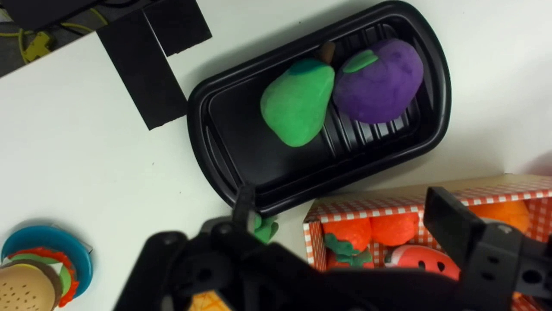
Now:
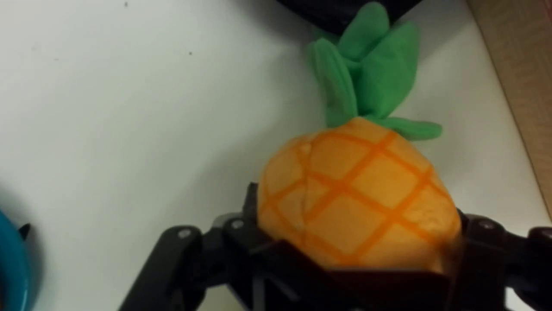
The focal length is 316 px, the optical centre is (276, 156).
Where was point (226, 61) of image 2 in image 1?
[194, 193]
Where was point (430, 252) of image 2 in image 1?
moved
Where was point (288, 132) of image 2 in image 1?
hidden
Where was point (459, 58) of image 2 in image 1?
[303, 218]
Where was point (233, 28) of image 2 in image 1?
[200, 180]
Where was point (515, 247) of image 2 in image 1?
on the gripper
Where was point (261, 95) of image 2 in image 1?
[207, 212]
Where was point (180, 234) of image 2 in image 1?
on the gripper
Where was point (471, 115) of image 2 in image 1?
[301, 242]
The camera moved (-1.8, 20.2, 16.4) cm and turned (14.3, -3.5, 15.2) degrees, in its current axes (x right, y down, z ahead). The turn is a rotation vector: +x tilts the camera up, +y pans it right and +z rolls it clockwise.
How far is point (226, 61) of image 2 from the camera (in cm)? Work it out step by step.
Same point in image 1: (194, 193)
Lens distortion: small
With the camera's turn undone = (194, 193) rotated by (-14.3, 3.5, -15.2) degrees = (233, 295)
Disparity in y = 295 − 61 = 234 px
Pixels from centre = 295 − 156 = 139 px
Depth = (focal length × move down − pixels from centre × move ahead) / disparity = (316 × 20.2 − 139 × 16.4) / 234 = (6383.2 − 2279.6) / 234 = 4103.6 / 234 = 17.5 cm
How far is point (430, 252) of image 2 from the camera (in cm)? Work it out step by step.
Same point in image 1: it moved, so can't triangulate
Depth by eye ≈ 9.8 cm
